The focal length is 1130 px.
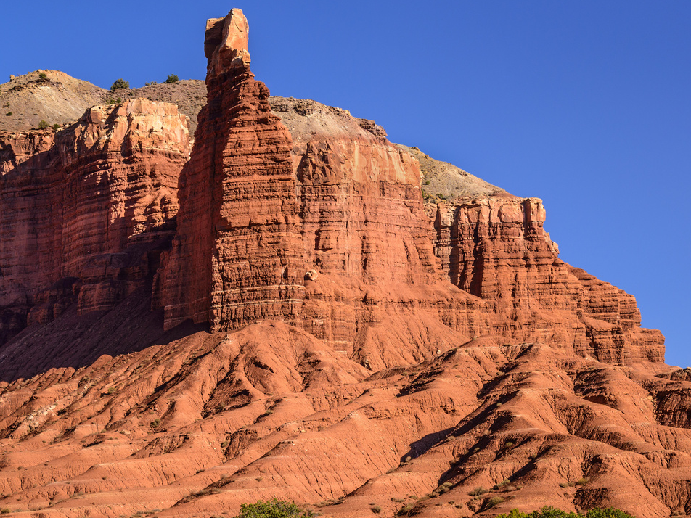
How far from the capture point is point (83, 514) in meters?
69.9

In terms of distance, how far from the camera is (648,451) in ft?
254

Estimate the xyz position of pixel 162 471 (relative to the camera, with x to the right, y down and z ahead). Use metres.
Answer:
(-12.48, 14.58, 77.48)

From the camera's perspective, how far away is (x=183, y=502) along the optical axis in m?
72.7

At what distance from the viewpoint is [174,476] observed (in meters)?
77.2

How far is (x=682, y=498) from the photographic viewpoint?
71.8 m

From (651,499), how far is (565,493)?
19.7 feet

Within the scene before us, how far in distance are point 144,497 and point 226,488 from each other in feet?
17.0

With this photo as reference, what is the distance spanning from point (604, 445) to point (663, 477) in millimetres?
4725

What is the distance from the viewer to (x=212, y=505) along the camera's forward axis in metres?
70.6

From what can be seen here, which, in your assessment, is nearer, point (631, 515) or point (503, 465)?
point (631, 515)

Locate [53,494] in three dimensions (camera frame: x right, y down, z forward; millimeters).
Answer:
(-18957, 15352, 73845)

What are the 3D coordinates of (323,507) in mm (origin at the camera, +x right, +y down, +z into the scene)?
(-1423, 16133, 72686)

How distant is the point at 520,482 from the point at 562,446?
517cm

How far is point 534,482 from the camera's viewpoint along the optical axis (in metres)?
71.9

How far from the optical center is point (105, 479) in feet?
247

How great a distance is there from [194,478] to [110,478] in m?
5.51

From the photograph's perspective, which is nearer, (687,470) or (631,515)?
(631,515)

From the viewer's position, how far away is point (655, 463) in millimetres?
75795

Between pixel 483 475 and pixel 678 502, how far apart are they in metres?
12.7
